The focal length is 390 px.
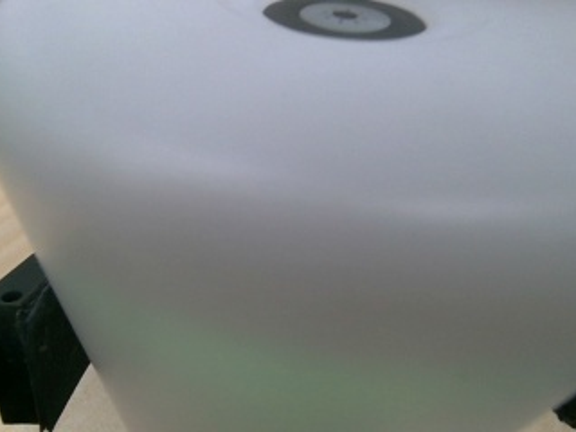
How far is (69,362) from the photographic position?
76 mm

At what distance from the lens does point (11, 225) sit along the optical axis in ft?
0.59

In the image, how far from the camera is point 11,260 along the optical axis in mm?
165

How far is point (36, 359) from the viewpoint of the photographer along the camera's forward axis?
0.07 meters

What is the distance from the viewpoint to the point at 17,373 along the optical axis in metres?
0.07
